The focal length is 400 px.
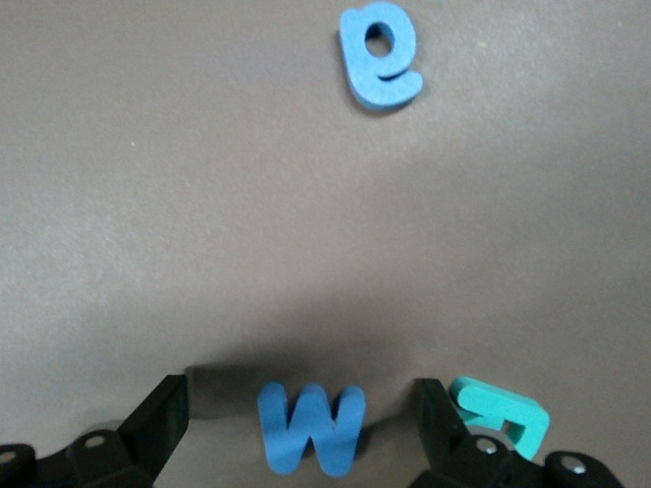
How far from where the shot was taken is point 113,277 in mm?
144

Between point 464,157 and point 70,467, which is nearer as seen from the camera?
point 70,467

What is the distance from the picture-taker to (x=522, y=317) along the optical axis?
0.461 ft

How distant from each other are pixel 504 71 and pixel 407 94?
3.5 cm

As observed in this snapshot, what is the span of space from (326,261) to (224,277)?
37mm

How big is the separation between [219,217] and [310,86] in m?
0.056

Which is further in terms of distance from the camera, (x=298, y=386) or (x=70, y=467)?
(x=298, y=386)

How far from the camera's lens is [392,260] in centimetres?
14.0

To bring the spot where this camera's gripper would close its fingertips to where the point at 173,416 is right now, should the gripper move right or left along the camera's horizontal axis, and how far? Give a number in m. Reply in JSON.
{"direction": "left", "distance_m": 0.044}

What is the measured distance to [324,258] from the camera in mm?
141

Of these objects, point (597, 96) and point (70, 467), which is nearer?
point (70, 467)

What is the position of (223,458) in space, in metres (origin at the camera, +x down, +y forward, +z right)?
(0.080, 0.148, -0.040)

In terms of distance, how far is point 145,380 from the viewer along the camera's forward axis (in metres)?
0.147

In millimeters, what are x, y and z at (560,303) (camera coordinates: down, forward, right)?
(20, 140, 83)

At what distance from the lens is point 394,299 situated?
141 millimetres

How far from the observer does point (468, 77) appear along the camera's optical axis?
0.135 metres

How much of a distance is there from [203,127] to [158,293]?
62 millimetres

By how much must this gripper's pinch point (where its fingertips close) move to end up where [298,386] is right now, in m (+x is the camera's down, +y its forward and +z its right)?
(-0.011, -0.019, -0.001)

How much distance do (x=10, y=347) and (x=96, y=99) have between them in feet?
0.323

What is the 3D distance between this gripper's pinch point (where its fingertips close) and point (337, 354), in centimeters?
3.4

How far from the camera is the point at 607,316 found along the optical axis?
139 mm

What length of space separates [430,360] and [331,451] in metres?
0.048

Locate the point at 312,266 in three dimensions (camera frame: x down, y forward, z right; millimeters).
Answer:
(7, 142, -6)

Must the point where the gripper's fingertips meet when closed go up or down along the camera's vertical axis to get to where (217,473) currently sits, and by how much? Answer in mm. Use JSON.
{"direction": "down", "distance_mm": 24}

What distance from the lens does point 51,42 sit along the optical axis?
13.8cm
